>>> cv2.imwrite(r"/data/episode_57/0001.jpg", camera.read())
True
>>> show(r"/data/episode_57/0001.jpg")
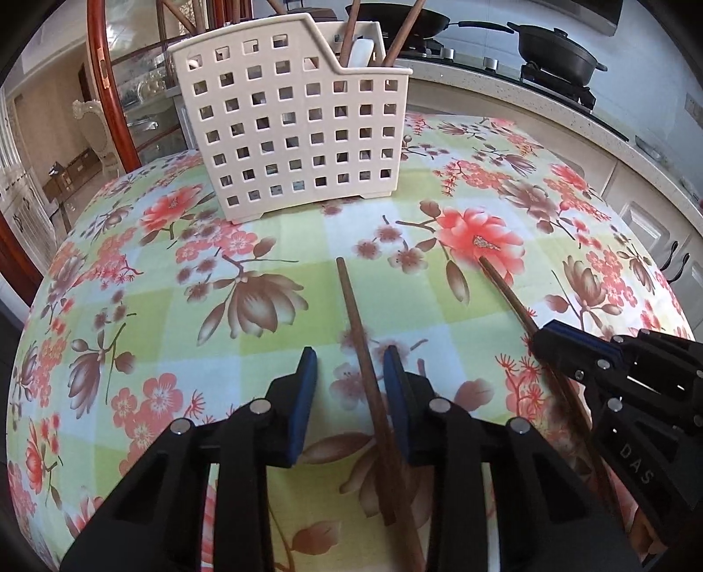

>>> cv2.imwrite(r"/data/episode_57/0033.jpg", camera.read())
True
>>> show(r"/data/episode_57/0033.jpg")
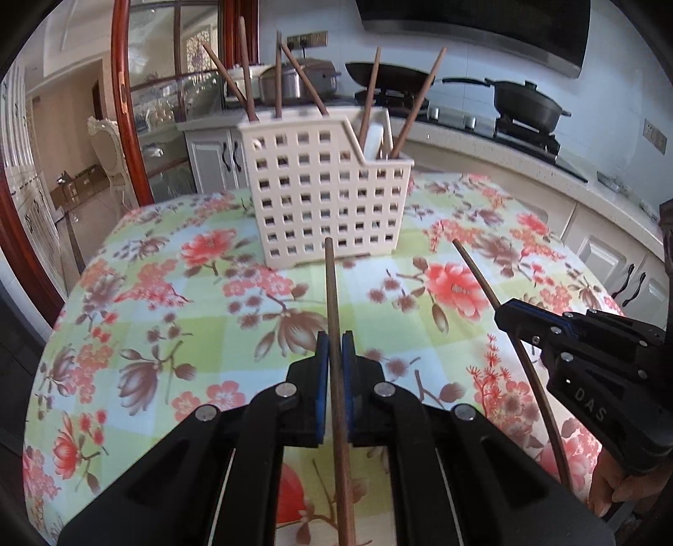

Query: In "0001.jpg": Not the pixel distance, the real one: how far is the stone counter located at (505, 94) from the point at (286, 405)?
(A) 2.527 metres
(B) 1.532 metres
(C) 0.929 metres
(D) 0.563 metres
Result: (D)
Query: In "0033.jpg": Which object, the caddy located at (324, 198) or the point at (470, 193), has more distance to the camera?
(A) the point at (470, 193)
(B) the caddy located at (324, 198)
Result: (A)
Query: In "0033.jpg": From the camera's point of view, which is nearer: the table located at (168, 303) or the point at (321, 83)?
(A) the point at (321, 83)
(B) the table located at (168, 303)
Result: (B)
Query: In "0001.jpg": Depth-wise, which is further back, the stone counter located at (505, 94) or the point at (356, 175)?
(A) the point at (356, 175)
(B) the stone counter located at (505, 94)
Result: (B)
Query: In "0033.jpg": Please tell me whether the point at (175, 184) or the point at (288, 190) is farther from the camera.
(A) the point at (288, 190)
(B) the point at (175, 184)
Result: (B)
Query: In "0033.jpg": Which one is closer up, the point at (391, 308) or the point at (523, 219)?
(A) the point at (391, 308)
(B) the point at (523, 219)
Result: (A)
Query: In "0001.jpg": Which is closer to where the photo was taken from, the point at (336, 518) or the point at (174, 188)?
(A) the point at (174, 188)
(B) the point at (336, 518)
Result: (B)
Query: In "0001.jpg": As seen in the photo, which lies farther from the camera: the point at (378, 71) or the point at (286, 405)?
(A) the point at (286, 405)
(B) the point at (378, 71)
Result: (B)
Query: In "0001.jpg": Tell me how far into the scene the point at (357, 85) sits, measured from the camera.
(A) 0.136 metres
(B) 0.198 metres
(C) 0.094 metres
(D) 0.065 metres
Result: (A)
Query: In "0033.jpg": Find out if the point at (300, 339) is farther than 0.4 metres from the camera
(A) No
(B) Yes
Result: (A)
